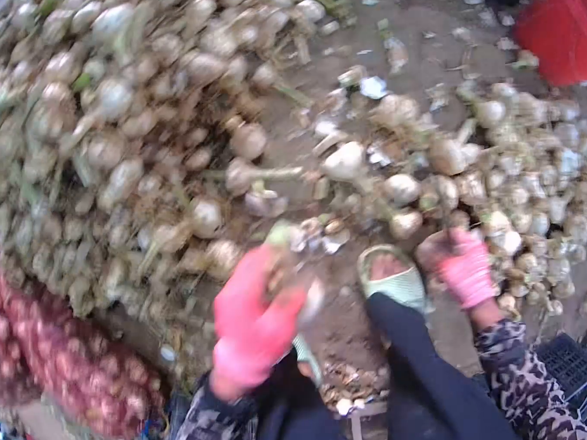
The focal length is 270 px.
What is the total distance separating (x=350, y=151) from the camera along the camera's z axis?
374 mm

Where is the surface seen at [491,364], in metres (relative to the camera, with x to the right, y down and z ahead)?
(0.238, 0.178, 0.222)

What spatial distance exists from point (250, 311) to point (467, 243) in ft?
0.866

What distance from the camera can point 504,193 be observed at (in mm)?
340

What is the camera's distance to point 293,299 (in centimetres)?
21.9

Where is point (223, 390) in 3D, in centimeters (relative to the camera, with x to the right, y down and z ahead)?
(-6.9, 15.2, 20.0)

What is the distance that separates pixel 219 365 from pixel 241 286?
81mm

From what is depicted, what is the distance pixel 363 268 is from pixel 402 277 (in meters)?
0.067

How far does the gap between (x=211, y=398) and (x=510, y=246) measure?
48.0cm

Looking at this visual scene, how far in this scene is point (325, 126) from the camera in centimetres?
40.3

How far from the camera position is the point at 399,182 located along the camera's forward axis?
367 millimetres

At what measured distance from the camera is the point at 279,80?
1.276 feet

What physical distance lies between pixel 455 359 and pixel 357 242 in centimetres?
40.6

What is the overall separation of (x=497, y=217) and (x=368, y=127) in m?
0.254

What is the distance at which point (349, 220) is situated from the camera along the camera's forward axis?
0.425 meters

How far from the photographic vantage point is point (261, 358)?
0.200 m

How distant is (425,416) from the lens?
16.5 cm

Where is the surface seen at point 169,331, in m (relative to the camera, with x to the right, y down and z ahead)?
(-0.277, 0.235, 0.497)
